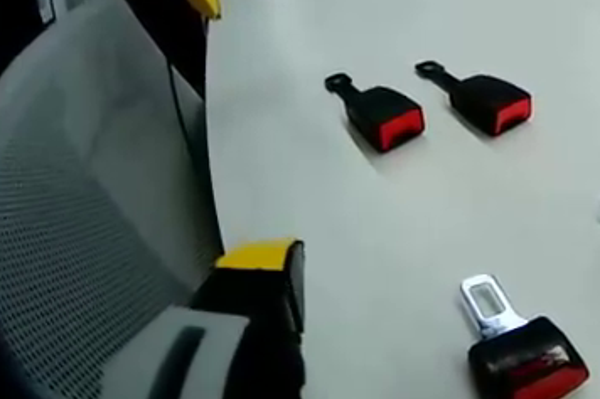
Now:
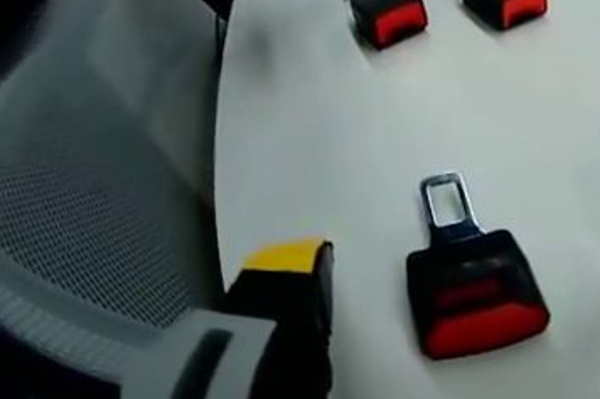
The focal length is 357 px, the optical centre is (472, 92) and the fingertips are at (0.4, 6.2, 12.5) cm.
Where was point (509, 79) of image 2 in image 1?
[509, 185]
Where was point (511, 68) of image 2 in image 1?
[506, 174]
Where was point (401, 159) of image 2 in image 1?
[431, 262]
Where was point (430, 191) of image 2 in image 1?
[469, 291]
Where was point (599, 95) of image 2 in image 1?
[587, 194]
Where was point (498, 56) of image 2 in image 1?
[493, 162]
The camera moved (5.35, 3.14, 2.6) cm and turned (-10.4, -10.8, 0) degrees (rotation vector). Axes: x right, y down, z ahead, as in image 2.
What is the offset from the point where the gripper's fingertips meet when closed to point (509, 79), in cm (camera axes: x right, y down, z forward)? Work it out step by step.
In image 1: (509, 185)
Lens distortion: small
Corrected for the turn = (509, 185) rotated by (10.4, 10.8, 0) degrees = (577, 120)
Shift in x = 577 - 509 = 68 px
Pixels from centre = 577 - 472 = 105 px
Depth = (focal length * move right - pixels from centre * move ahead) / shift = (357 * 5.35 - 105 * 2.6) / 68 = (1909.95 - 273) / 68 = 1636.95 / 68 = 24.1 cm
Right of the camera = (x - centre x) * depth / focal length = (509 - 472) * 24.1 / 357 = 2.5 cm
Down from the camera = (y - centre y) * depth / focal length = (79 - 92) * 24.1 / 357 = -0.9 cm
Offset = (right, down, depth) - fingertips = (2.5, -0.9, 24.1) - (0.4, 6.2, 12.5) = (2.1, -7.1, 11.6) cm
Would the fingertips close on that exact spot? no
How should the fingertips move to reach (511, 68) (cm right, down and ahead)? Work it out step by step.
In image 1: (506, 174)
Lens distortion: small
Corrected for the turn = (506, 174) rotated by (10.4, 10.8, 0) degrees = (574, 109)
Shift in x = 574 - 511 = 63 px
Pixels from centre = 574 - 472 = 102 px
Depth = (focal length * move right - pixels from centre * move ahead) / shift = (357 * 5.35 - 102 * 2.6) / 63 = (1909.95 - 265.2) / 63 = 1644.75 / 63 = 26.1 cm
Right of the camera = (x - centre x) * depth / focal length = (511 - 472) * 26.1 / 357 = 2.9 cm
Down from the camera = (y - centre y) * depth / focal length = (68 - 92) * 26.1 / 357 = -1.8 cm
Offset = (right, down, depth) - fingertips = (2.9, -1.8, 26.1) - (0.4, 6.2, 12.5) = (2.5, -8.0, 13.6) cm
Would the fingertips close on that exact spot? no
